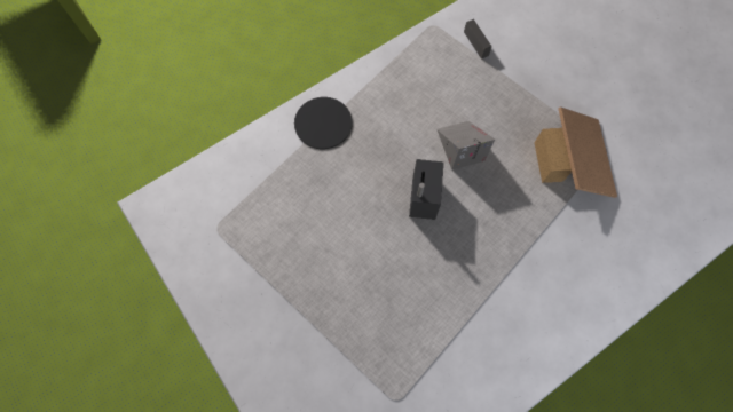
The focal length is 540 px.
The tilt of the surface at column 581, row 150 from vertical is 58 degrees.
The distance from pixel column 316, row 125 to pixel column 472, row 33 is 0.311m.
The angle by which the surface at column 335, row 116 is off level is 0 degrees.
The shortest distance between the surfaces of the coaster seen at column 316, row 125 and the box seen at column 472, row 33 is 0.249m.
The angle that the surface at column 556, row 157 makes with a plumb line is 89 degrees.
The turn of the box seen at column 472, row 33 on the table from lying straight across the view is 65 degrees.
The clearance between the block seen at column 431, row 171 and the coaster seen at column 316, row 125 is 0.126m.
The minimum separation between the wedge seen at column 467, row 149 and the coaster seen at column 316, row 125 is 0.138m.
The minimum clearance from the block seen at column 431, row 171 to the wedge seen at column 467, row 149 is 0.027m.
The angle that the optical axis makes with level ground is 70 degrees.
